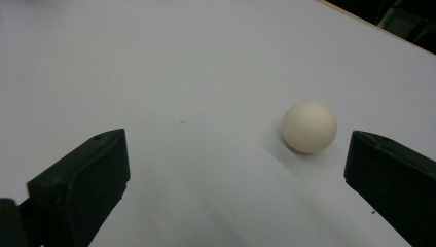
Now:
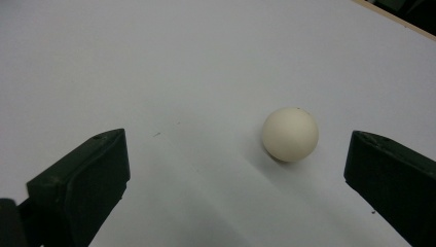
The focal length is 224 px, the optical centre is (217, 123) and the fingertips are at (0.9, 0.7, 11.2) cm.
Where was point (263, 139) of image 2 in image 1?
[283, 132]
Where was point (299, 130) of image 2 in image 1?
[319, 122]
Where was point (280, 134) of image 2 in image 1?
[300, 126]
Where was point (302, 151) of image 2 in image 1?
[321, 143]
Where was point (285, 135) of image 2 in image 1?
[305, 125]
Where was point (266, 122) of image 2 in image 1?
[287, 115]
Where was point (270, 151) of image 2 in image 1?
[290, 143]
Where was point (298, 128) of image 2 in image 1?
[318, 120]
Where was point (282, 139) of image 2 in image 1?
[302, 129]
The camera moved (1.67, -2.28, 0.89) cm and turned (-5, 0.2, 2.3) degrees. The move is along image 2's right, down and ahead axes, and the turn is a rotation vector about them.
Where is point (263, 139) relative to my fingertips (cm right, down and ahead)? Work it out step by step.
Same point in image 1: (283, 132)
Lens distortion: small
Corrected for the turn = (283, 132) rotated by (5, -0.2, -2.3) degrees = (282, 110)
Parallax in y = 110 − 139 = -29 px
Pixels from centre = 110 − 123 = -13 px
Depth = (focal length × move down − pixels from centre × move ahead) / parallax = (224 × (-2.28) − (-13) × 0.89) / (-29) = (-510.72 − (-11.57)) / (-29) = -499.15 / (-29) = 17.2 cm
Right of the camera = (x − centre x) × depth / focal length = (263 − 217) × 17.2 / 224 = 3.5 cm
Down from the camera = (y − centre y) × depth / focal length = (139 − 123) × 17.2 / 224 = 1.2 cm
Offset = (right, down, depth) − fingertips = (3.5, 1.2, 17.2) − (0.9, 0.7, 11.2) = (2.6, 0.5, 6.0) cm
Between the fingers? no
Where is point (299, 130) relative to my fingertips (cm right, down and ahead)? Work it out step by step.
Same point in image 1: (319, 122)
Lens distortion: small
Corrected for the turn = (319, 122) rotated by (5, -0.2, -2.3) degrees = (318, 98)
Parallax in y = 98 − 130 = -32 px
Pixels from centre = 98 − 123 = -25 px
Depth = (focal length × move down − pixels from centre × move ahead) / parallax = (224 × (-2.28) − (-25) × 0.89) / (-32) = (-510.72 − (-22.25)) / (-32) = -488.47 / (-32) = 15.3 cm
Right of the camera = (x − centre x) × depth / focal length = (299 − 217) × 15.3 / 224 = 5.6 cm
Down from the camera = (y − centre y) × depth / focal length = (130 − 123) × 15.3 / 224 = 0.5 cm
Offset = (right, down, depth) − fingertips = (5.6, 0.5, 15.3) − (0.9, 0.7, 11.2) = (4.7, -0.2, 4.1) cm
Between the fingers? no
